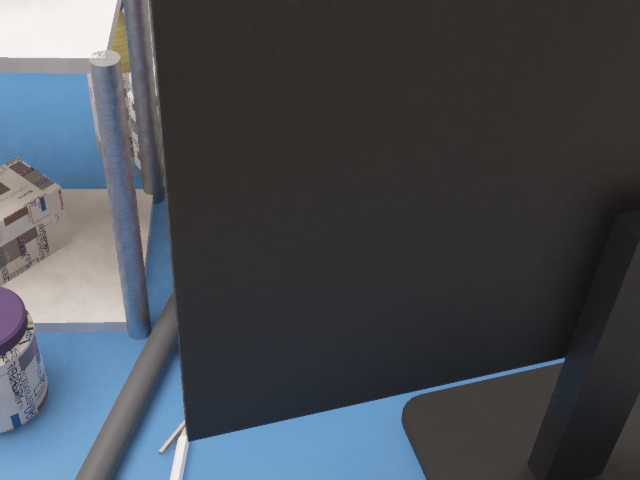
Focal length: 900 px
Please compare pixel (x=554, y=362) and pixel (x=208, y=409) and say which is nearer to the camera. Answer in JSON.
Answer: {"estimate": "pixel (x=208, y=409)"}
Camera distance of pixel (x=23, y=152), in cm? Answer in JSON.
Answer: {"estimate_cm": 102.0}
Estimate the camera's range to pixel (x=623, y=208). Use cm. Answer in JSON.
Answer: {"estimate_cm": 55.3}
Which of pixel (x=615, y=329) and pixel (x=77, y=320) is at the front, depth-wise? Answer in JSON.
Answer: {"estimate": "pixel (x=615, y=329)"}
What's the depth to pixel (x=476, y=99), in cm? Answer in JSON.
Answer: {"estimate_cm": 45.8}
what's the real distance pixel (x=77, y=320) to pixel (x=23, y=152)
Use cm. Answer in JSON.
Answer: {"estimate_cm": 28.7}
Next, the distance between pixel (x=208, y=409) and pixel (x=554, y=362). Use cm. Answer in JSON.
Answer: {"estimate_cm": 39.1}
